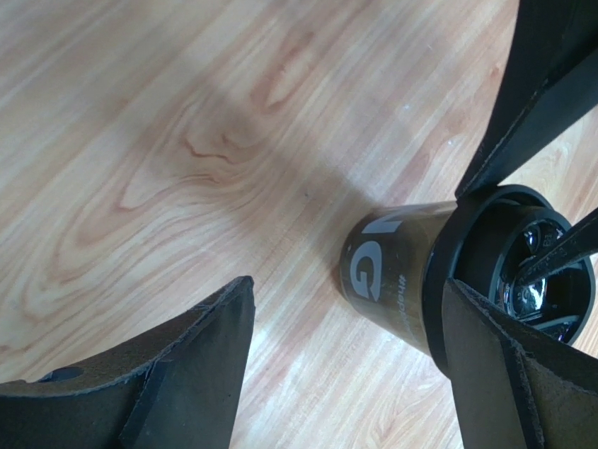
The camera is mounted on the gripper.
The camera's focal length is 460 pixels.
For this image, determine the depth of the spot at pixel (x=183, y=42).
roughly 216 mm
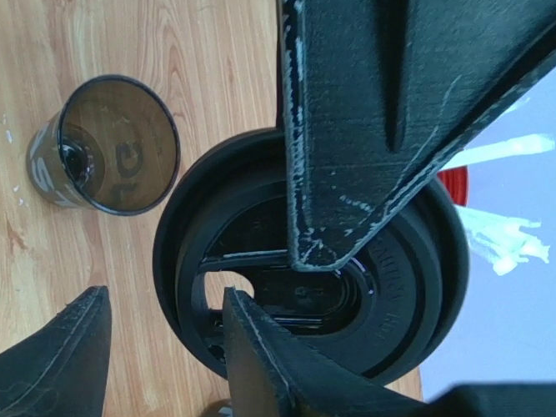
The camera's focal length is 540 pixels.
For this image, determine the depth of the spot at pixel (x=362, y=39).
roughly 113 mm
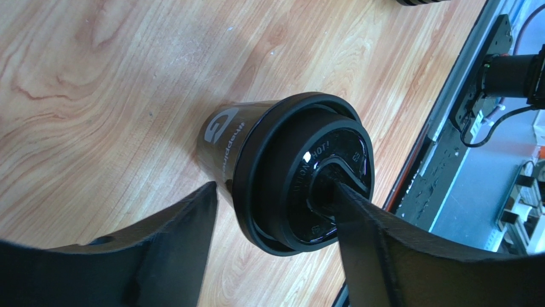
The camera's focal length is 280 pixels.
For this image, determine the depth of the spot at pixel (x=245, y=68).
roughly 217 mm
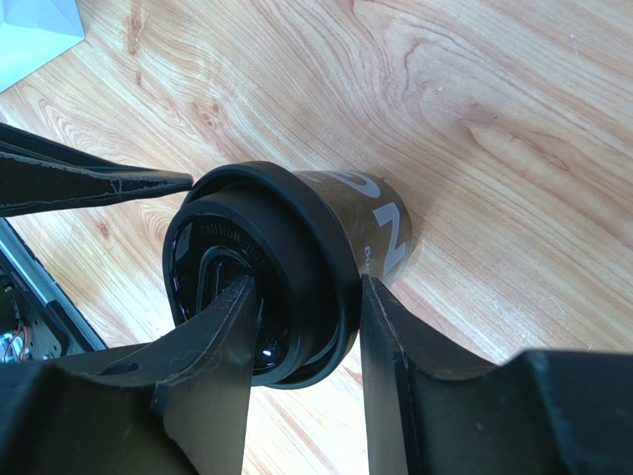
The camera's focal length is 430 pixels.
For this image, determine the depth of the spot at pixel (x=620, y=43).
roughly 162 mm
